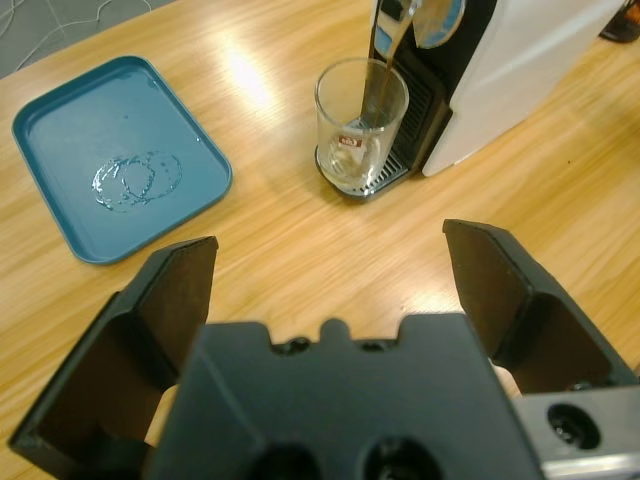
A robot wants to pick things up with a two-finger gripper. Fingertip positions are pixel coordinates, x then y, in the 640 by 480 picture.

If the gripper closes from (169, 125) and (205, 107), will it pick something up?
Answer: Yes

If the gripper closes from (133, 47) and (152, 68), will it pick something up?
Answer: No

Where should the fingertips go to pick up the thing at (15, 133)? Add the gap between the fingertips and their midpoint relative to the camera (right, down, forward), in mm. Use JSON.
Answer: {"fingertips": [[175, 121], [198, 109]], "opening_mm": 29, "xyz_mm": [-159, -165, 339]}

